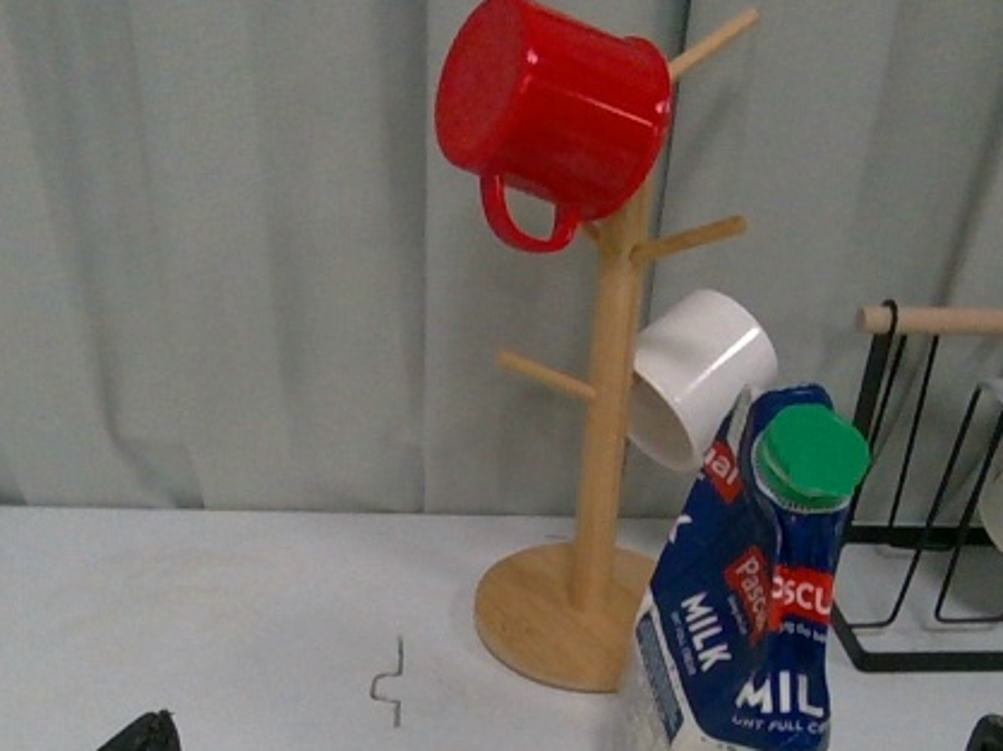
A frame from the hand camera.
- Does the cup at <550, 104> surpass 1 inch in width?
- yes
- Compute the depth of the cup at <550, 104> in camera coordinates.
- The range from the camera to the cup at <550, 104> is 0.349 metres.
